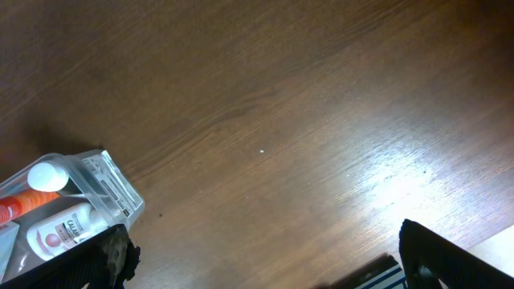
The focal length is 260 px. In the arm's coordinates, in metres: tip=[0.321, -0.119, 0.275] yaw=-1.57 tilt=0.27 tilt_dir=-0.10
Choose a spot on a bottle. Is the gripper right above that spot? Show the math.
Bottle: pixel (18, 204)
Spot straight below the gripper: (250, 136)
Gap right in the picture ≈ -0.271 m
Gap up in the picture ≈ -0.070 m
Picture right, in the arm's axes = (cos(yaw), sin(yaw)) = (cos(-1.57), sin(-1.57)) = (0.001, -1.000)
Picture up, in the arm's axes = (-sin(yaw), cos(yaw)) = (1.000, 0.001)
Move = gap right × picture right + gap up × picture up = -0.271 × (0.001, -1.000) + (-0.070) × (1.000, 0.001) = (-0.070, 0.271) m
Goal = tip + move = (0.321, -0.119) + (-0.070, 0.271) = (0.251, 0.152) m
Length of the move = √((-0.070)² + 0.271²) = 0.280 m
Lined up (within 0.02 m)? 0.280 ≥ 0.02, so no
